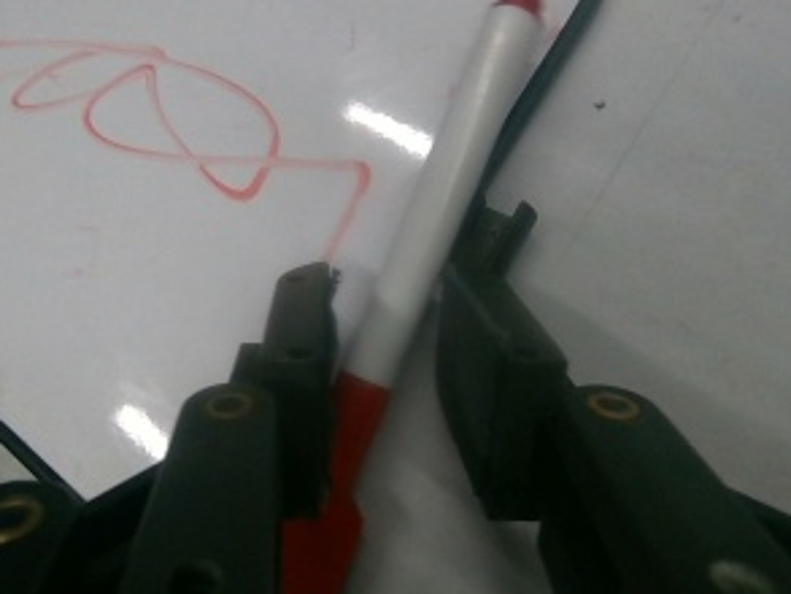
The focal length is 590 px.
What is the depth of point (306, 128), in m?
0.129
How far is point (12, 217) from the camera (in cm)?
14.6
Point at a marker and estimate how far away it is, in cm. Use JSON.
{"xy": [322, 538], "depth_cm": 9.0}
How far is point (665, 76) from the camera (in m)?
0.112
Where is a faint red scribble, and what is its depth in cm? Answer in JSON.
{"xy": [147, 58], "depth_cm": 14.8}
